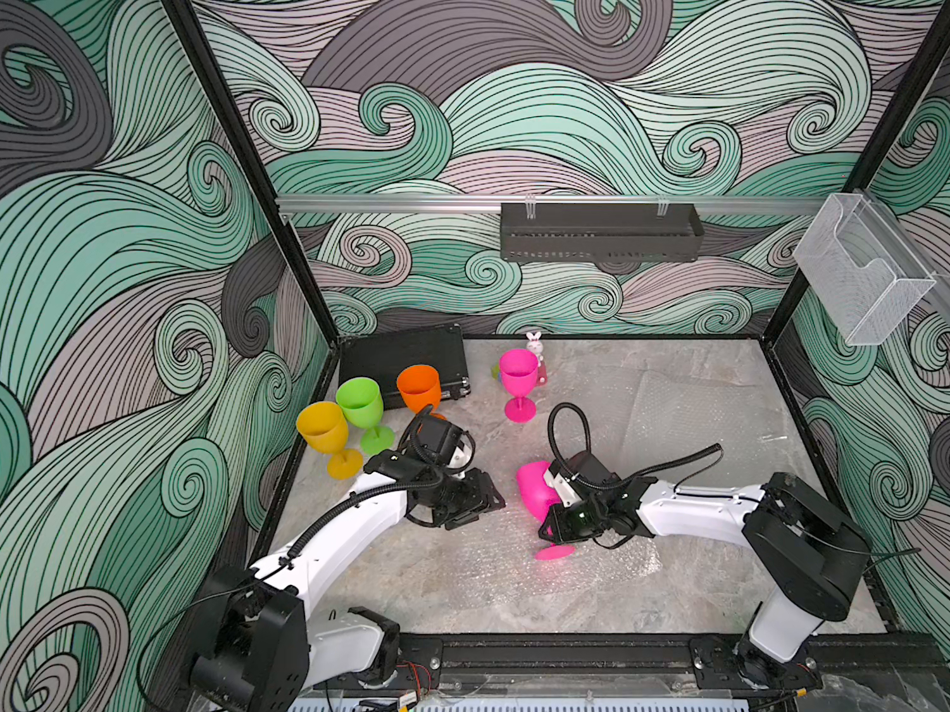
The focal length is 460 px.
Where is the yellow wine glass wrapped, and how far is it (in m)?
(323, 424), 0.861 m
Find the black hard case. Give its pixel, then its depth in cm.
(373, 356), 126.2 cm
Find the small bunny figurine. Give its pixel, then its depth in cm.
(533, 343), 112.0 cm
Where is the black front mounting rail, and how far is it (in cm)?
(908, 655), 74.4 cm
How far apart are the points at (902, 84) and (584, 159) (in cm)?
56.3
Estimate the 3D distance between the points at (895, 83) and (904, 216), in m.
0.23
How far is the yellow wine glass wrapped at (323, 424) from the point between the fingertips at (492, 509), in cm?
35.5
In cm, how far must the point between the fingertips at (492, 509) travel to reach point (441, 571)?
15.8
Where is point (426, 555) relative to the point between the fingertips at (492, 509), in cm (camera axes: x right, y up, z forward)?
-12.9, -10.0, 4.7
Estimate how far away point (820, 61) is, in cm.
78.3
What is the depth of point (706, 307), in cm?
121.7
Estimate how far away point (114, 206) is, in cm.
62.9
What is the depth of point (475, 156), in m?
0.91
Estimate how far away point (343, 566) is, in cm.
49.2
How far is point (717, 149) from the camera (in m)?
0.90
